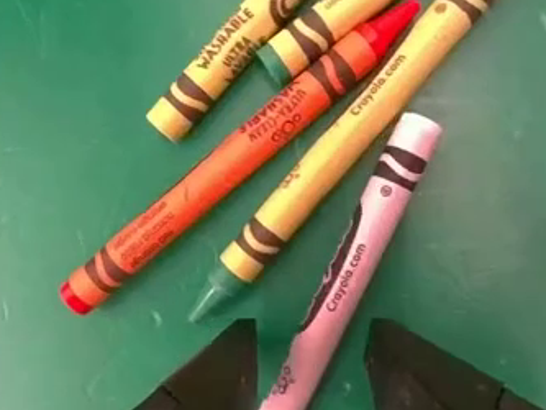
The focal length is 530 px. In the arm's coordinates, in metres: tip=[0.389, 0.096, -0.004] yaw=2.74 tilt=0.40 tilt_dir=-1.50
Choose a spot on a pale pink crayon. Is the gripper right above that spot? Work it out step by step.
Pale pink crayon: pixel (333, 296)
Where the gripper would land: (317, 343)
Offset right in the picture ~ 0.004 m
Offset up in the picture ~ 0.010 m
Picture right, in the arm's axes = (cos(yaw), sin(yaw)) = (cos(2.74), sin(2.74)) = (-0.920, 0.391)
Picture up, in the arm's axes = (-sin(yaw), cos(yaw)) = (-0.391, -0.920)
Move = offset right * picture right + offset up * picture up = 0.004 * (-0.920, 0.391) + 0.010 * (-0.391, -0.920) = (-0.008, -0.008) m
Goal = tip + move = (0.389, 0.096) + (-0.008, -0.008) = (0.381, 0.088) m
Distance to move = sqrt((-0.008)**2 + (-0.008)**2) = 0.011 m
Lined up (within 0.02 m)? 0.011 < 0.02, so yes
